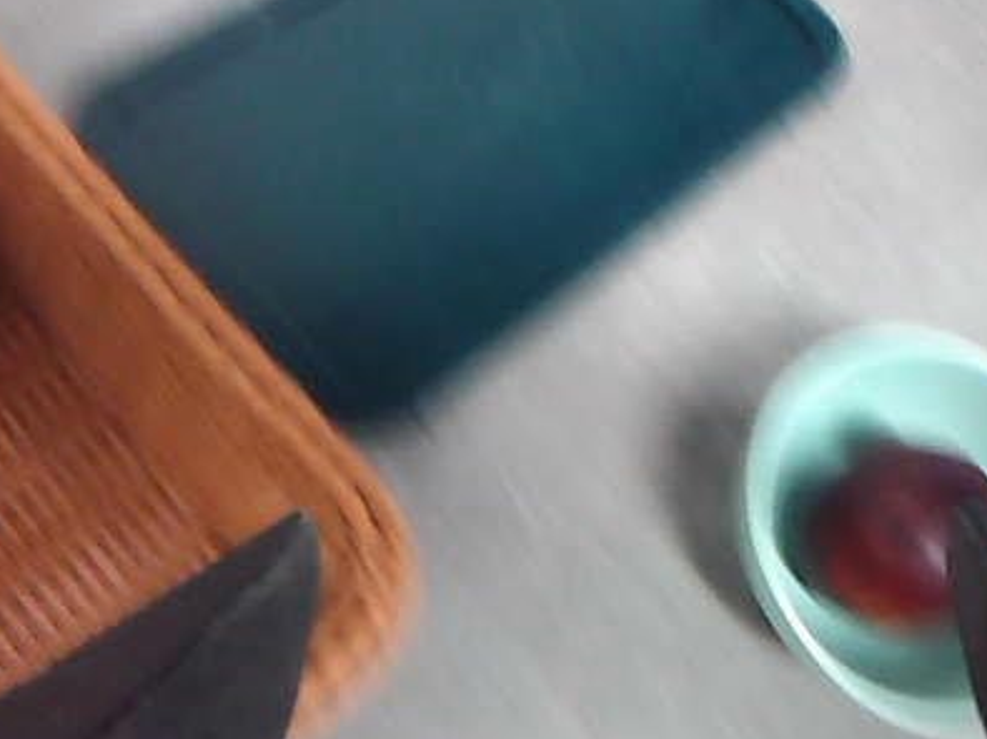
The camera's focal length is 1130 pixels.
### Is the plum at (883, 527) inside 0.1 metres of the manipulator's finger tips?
No.

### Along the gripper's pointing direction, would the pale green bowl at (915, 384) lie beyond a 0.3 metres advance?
No.

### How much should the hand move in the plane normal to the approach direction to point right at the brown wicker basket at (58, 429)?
0.172 metres left / 0.092 metres down.

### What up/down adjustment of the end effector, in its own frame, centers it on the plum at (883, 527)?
0.125 metres down.

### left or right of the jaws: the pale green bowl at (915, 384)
Right.

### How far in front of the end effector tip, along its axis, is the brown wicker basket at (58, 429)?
About 0.195 metres.

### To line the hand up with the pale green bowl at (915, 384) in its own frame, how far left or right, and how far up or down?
0.095 metres right / 0.106 metres down.

